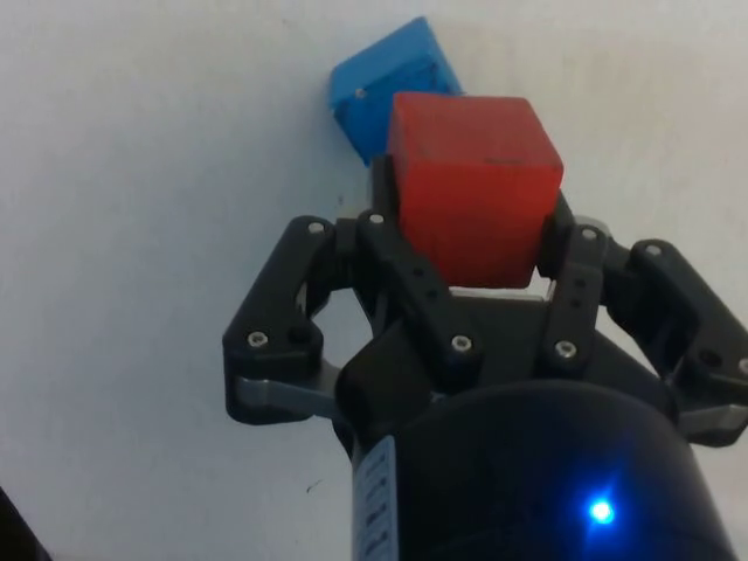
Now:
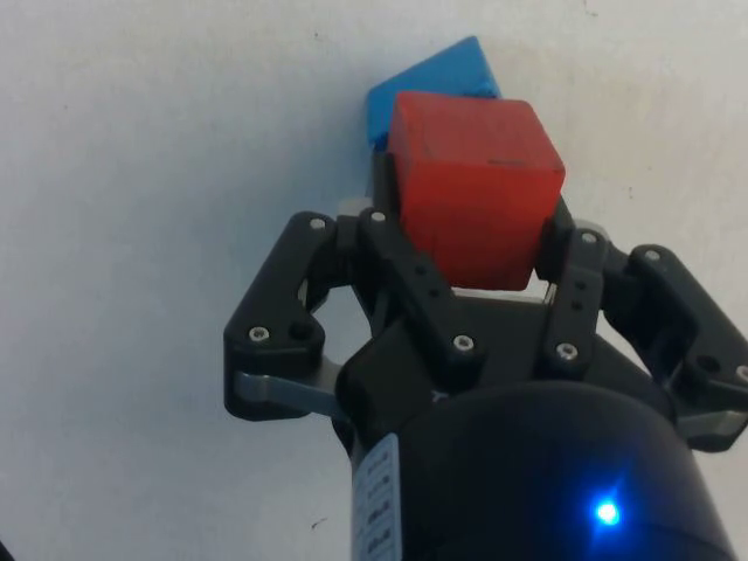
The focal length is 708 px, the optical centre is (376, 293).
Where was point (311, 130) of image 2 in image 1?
[285, 109]
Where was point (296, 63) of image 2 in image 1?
[267, 49]
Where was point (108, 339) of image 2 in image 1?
[112, 314]
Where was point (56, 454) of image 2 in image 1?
[70, 428]
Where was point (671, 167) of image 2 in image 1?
[612, 130]
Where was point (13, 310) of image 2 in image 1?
[26, 289]
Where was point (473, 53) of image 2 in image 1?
[424, 32]
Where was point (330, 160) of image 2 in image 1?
[303, 137]
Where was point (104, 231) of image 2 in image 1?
[105, 212]
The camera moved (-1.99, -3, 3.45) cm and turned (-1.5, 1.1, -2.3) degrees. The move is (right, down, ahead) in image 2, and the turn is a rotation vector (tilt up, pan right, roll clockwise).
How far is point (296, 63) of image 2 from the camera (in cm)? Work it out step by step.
Same point in image 1: (267, 49)
Lens distortion: small
With the camera's turn undone = (267, 49) rotated by (1.5, -1.1, 2.3) degrees = (262, 23)
Shift in y = 23 - 63 = -40 px
Pixels from centre = 23 - 293 = -270 px
Depth = (focal length * move down - pixels from centre * move ahead) / shift = (708 * (-3) - (-270) * 3.45) / (-40) = (-2124 - (-931.5)) / (-40) = -1192.5 / (-40) = 29.8 cm
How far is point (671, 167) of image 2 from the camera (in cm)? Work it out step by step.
Same point in image 1: (612, 130)
Lens distortion: small
With the camera's turn undone = (612, 130) rotated by (1.5, -1.1, 2.3) degrees = (605, 121)
Shift in x = 605 - 671 = -66 px
Pixels from centre = 605 - 376 = 229 px
Depth = (focal length * move right - pixels from centre * move ahead) / shift = (708 * (-1.99) - 229 * 3.45) / (-66) = (-1408.92 - 790.05) / (-66) = -2198.97 / (-66) = 33.3 cm
